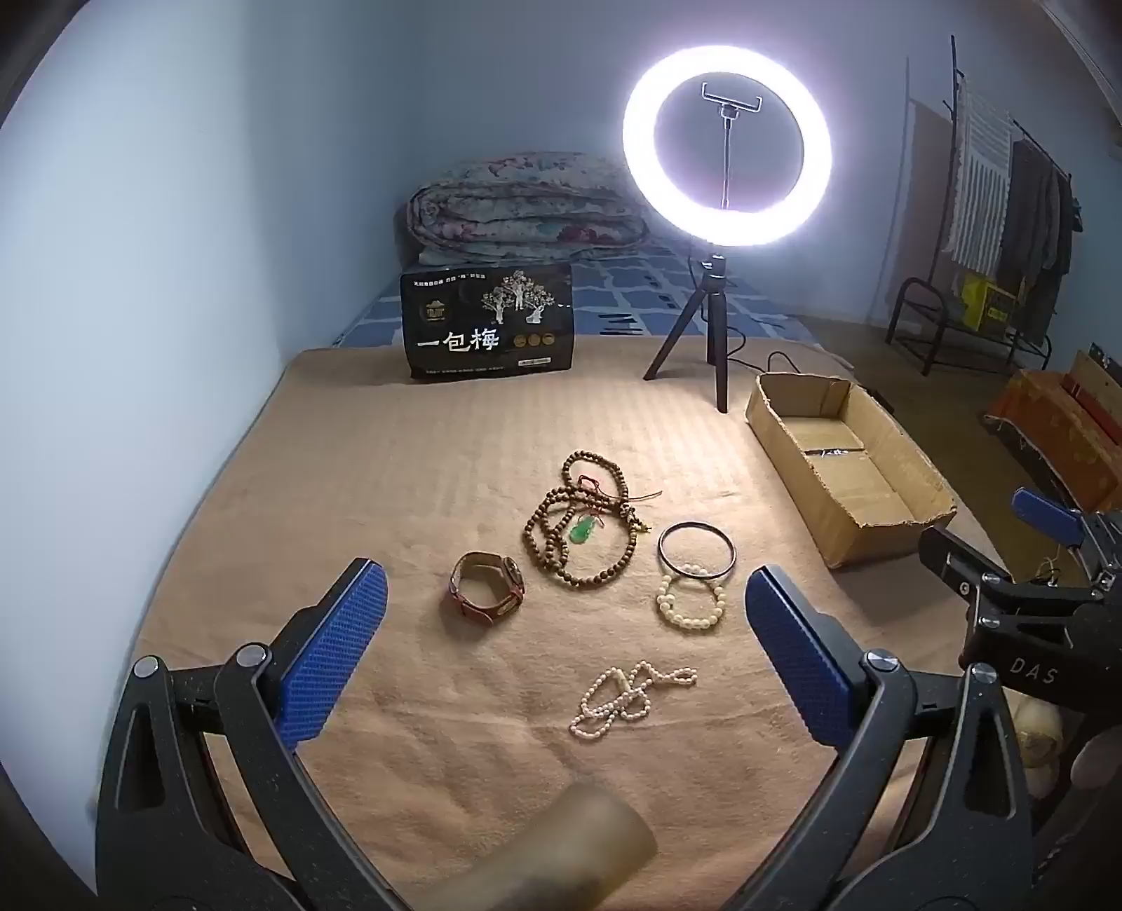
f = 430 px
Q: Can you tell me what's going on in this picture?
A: A gripper with blue pads reaches over a tan cloth where beaded jewellery, a watch and a dark bangle are laid out, with a lit ring light, a cardboard box and a black package behind them.
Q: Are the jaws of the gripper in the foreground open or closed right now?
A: Wide open
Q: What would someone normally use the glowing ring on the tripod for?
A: It is normally used to light up a subject evenly when taking photos or filming videos.
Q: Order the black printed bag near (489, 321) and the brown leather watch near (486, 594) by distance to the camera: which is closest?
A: brown leather watch
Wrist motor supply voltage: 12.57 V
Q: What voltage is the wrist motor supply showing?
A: 12.57 V
